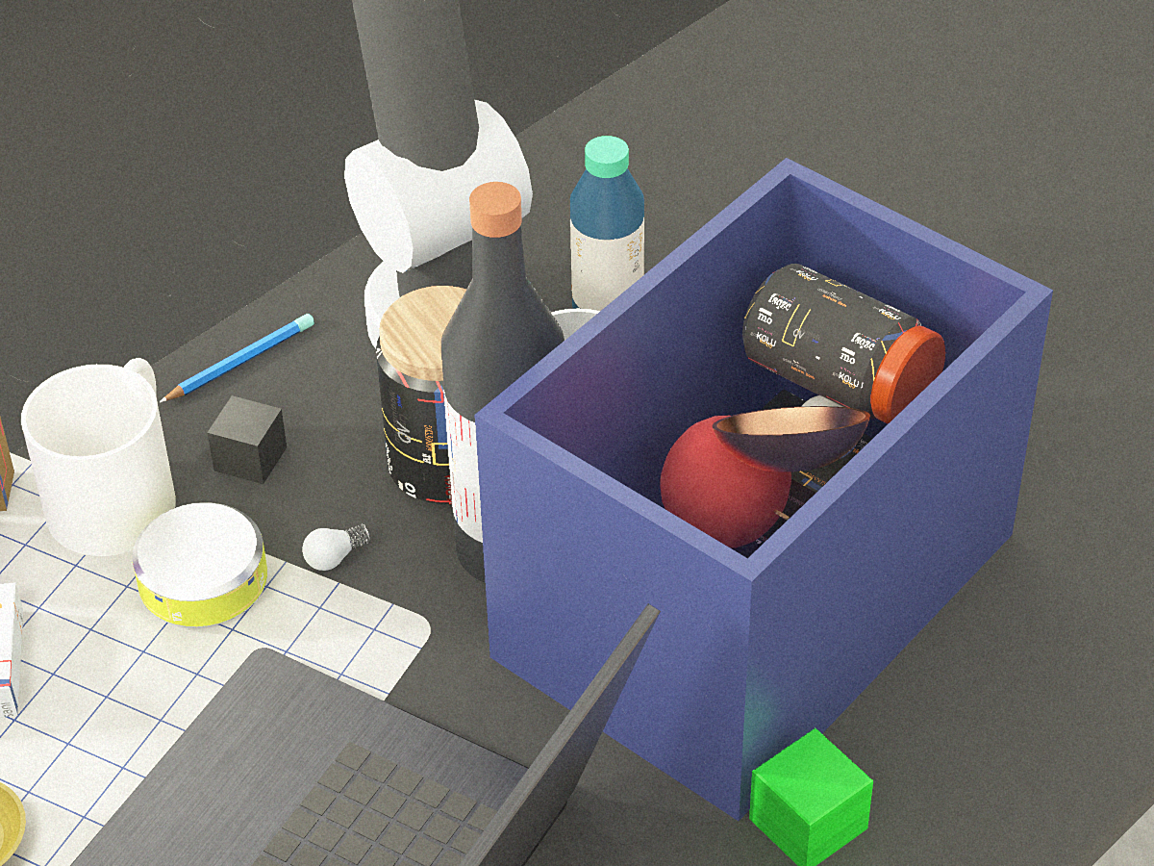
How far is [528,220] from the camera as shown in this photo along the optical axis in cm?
186.0

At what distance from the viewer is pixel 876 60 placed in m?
1.994

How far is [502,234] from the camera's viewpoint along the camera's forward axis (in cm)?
141.4

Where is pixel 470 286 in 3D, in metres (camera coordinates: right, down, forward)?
(-0.064, -0.088, 1.460)

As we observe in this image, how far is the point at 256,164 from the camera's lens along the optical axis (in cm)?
215.7

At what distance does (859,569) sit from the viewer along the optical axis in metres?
1.431

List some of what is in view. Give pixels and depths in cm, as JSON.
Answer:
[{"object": "bulb", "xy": [332, 546], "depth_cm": 159.7}, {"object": "mug", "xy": [103, 484], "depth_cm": 157.8}]

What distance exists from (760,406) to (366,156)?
12.53 inches

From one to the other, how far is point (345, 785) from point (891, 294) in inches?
18.15

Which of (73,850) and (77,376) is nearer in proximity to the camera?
(73,850)

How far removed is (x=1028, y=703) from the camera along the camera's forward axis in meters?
1.528

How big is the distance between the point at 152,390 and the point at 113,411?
0.058 m

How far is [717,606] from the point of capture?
1348 millimetres

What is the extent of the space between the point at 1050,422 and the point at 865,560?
1.061 feet

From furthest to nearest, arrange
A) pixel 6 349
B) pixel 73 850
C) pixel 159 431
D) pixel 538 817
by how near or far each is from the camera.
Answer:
pixel 6 349, pixel 159 431, pixel 73 850, pixel 538 817

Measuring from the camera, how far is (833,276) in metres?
1.580

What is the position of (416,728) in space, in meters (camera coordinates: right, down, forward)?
(-0.099, 0.183, 1.506)
